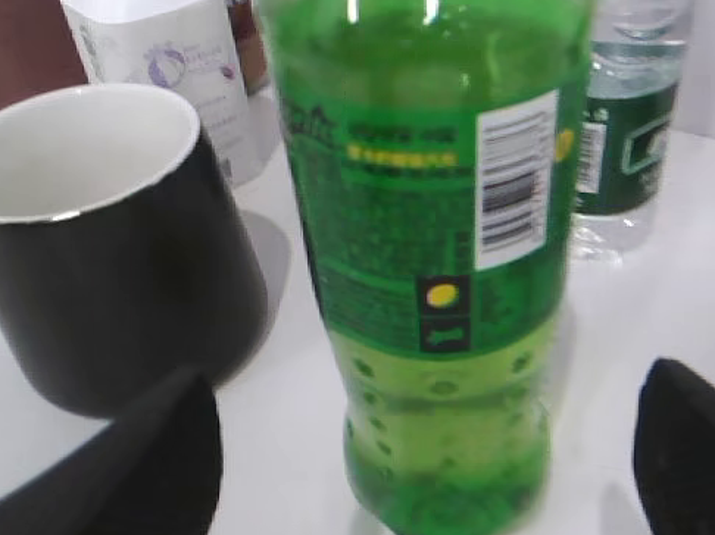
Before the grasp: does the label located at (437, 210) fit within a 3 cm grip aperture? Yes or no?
no
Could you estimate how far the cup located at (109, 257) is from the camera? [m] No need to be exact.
0.21
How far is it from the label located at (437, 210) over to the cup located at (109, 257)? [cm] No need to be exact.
13
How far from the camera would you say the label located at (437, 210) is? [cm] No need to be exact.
12
